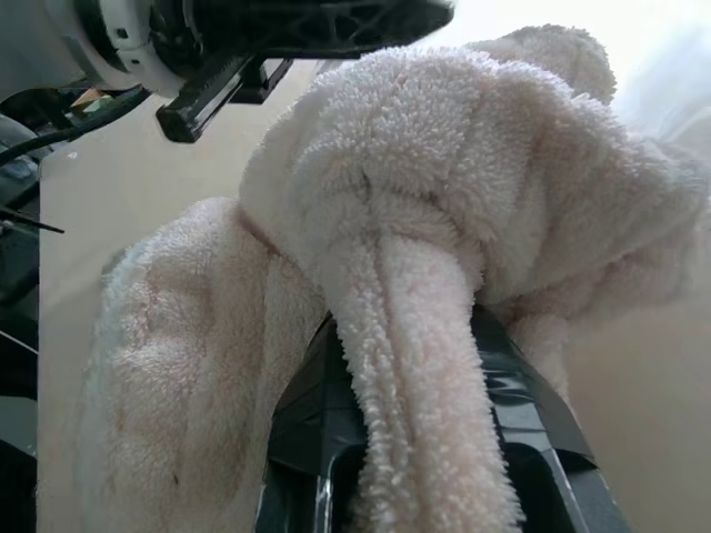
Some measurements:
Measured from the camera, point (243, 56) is 15 cm away.
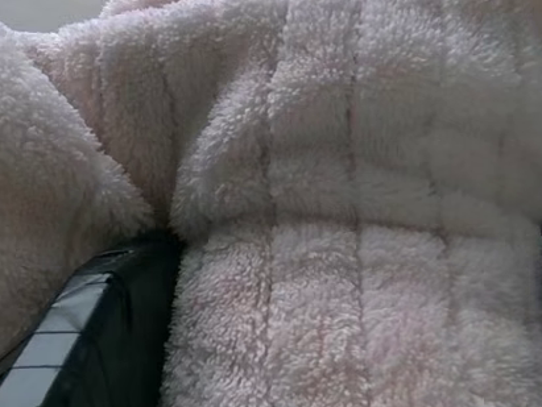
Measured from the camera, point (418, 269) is 7 cm away.
